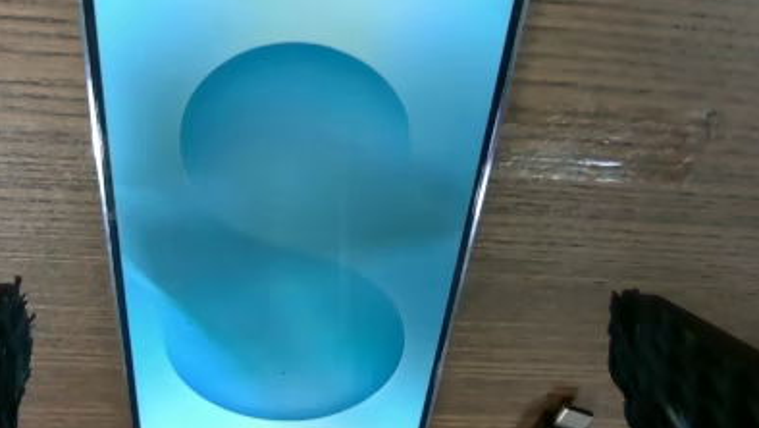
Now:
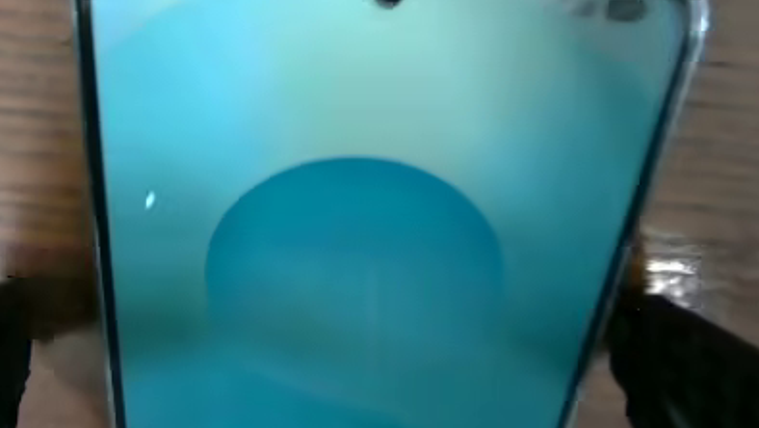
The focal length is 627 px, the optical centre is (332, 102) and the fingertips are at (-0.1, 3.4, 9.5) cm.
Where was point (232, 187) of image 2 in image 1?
[199, 70]
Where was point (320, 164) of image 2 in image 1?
[265, 49]
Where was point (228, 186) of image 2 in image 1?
[196, 69]
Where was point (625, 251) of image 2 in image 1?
[497, 113]
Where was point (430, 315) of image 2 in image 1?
[355, 170]
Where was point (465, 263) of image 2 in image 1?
[379, 127]
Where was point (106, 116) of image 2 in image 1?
[100, 17]
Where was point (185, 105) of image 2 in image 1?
[163, 6]
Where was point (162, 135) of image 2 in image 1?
[146, 31]
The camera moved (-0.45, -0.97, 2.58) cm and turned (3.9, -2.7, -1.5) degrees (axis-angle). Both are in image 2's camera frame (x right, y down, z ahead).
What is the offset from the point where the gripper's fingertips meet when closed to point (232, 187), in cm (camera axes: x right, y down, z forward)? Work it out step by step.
Same point in image 1: (199, 70)
Lens distortion: small
With the camera's turn undone = (199, 70) rotated by (-3.9, 2.7, 1.5) degrees = (230, 110)
Shift in y = 110 - 187 = -77 px
Pixels from centre = 110 - 102 = 8 px
Depth = (focal length × move down - pixels from centre × move ahead) / shift = (627 × (-0.97) - 8 × 2.58) / (-77) = (-608.19 - 20.64) / (-77) = -628.83 / (-77) = 8.2 cm
Right of the camera = (x - centre x) × depth / focal length = (232 - 332) × 8.2 / 627 = -1.3 cm
Down from the camera = (y - centre y) × depth / focal length = (187 - 102) × 8.2 / 627 = 1.1 cm
Offset = (right, down, depth) - fingertips = (-1.3, 1.1, 8.2) - (-0.1, 3.4, 9.5) = (-1.2, -2.3, -1.3) cm
Between the fingers? no
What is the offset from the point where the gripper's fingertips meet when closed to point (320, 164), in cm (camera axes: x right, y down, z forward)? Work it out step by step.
Same point in image 1: (265, 49)
Lens distortion: small
With the camera's turn undone = (265, 49) rotated by (-3.9, 2.7, 1.5) degrees = (296, 91)
Shift in y = 91 - 164 = -73 px
Pixels from centre = 91 - 102 = -11 px
Depth = (focal length × move down - pixels from centre × move ahead) / shift = (627 × (-0.97) - (-11) × 2.58) / (-73) = (-608.19 - (-28.38)) / (-73) = -579.81 / (-73) = 7.9 cm
Right of the camera = (x - centre x) × depth / focal length = (320 - 332) × 7.9 / 627 = -0.2 cm
Down from the camera = (y - centre y) × depth / focal length = (164 - 102) × 7.9 / 627 = 0.8 cm
Offset = (right, down, depth) - fingertips = (-0.2, 0.8, 7.9) - (-0.1, 3.4, 9.5) = (-0.1, -2.6, -1.6) cm
Between the fingers? no
